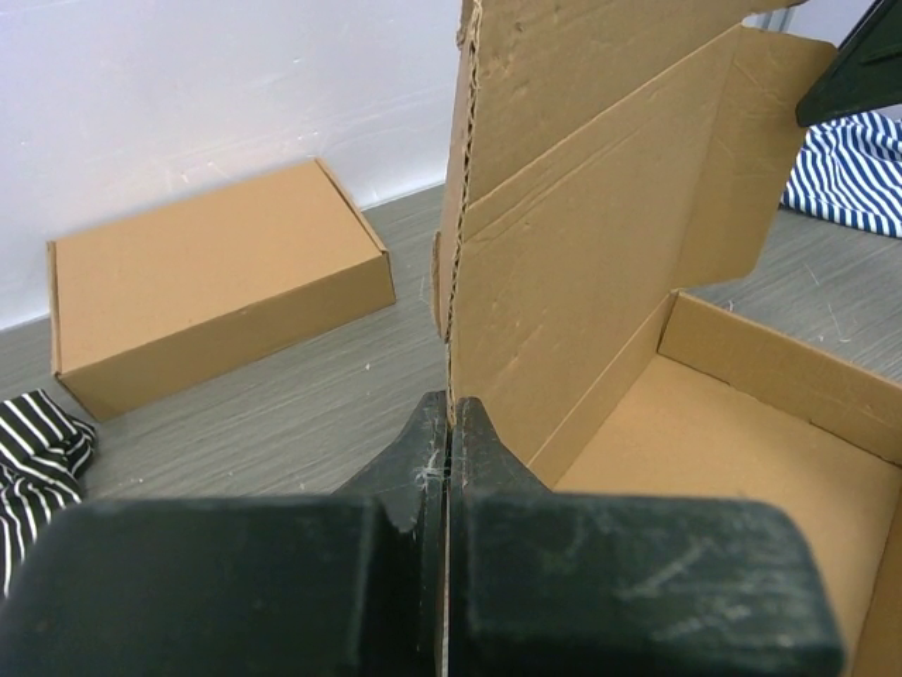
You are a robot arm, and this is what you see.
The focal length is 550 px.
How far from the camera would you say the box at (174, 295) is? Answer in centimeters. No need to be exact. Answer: It's 44cm away.
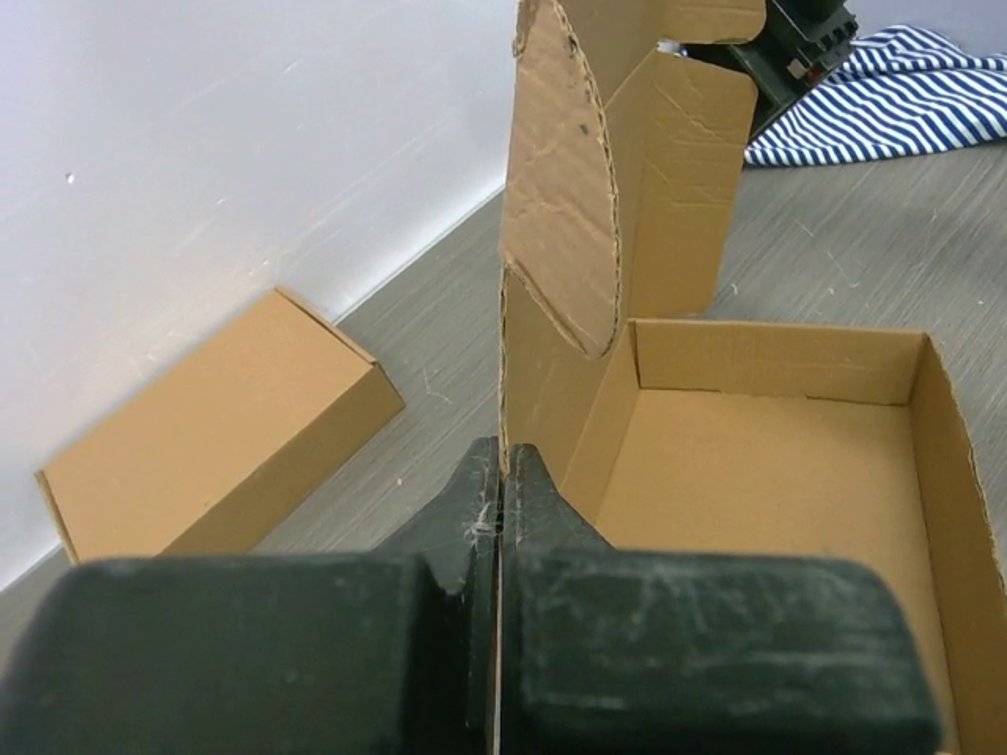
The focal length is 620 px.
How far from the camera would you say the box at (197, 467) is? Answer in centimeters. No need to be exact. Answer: It's 47cm away.
